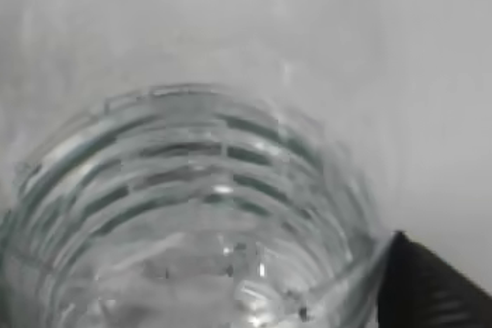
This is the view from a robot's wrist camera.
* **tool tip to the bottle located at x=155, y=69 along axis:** 0.145 meters.
